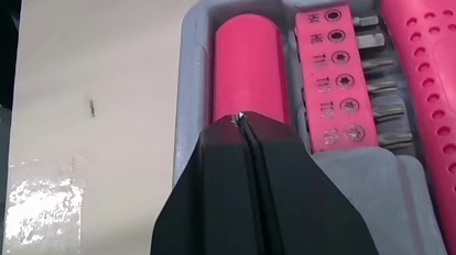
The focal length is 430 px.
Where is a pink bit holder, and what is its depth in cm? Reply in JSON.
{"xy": [338, 80], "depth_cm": 12.1}
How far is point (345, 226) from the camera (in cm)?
6.2
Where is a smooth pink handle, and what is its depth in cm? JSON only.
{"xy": [250, 69], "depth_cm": 12.5}
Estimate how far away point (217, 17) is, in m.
0.143
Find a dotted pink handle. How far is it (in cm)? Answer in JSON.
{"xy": [448, 86], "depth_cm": 10.9}
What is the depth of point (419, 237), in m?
0.096
